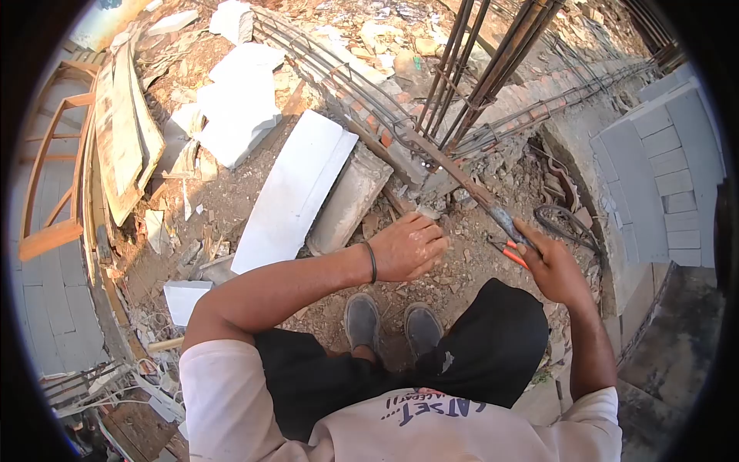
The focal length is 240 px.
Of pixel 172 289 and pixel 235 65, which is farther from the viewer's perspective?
pixel 172 289

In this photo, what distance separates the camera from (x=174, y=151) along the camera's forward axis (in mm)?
642

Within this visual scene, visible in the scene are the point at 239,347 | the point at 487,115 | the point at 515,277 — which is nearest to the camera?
the point at 239,347

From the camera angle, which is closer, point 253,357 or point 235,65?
point 253,357

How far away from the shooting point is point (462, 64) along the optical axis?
0.880 ft

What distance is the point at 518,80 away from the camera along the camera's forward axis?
654mm

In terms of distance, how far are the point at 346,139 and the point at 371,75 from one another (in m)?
0.227

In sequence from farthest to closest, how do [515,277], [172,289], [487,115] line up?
[172,289], [515,277], [487,115]

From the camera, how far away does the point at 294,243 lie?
2.399 ft

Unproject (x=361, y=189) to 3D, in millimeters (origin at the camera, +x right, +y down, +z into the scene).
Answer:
(-35, -148, 721)

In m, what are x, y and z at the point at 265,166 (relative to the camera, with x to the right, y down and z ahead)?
(-0.376, -0.247, 0.742)

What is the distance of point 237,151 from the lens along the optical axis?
0.657 m

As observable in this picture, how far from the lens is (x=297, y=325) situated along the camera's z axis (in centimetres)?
71.3

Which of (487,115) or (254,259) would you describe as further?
(254,259)

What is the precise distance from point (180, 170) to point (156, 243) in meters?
0.362

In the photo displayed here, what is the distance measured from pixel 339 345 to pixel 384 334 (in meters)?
0.140

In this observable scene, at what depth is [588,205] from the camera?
2.094 feet

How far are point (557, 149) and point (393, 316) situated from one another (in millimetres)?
886

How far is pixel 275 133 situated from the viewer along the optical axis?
743mm

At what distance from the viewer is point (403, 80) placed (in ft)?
2.230

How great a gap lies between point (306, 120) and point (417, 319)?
0.680 metres

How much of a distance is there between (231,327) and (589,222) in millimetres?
1091

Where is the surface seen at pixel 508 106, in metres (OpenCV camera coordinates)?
(0.437, -0.424, 0.585)
